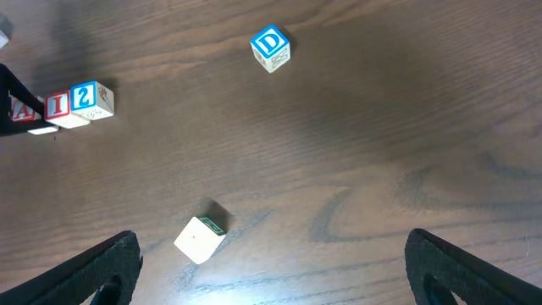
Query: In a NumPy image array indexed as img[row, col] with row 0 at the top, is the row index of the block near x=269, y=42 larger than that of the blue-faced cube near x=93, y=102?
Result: no
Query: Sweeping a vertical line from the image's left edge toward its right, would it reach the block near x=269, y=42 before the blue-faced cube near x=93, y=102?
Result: no
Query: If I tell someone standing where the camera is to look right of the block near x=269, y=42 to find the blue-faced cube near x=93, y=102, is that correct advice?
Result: no
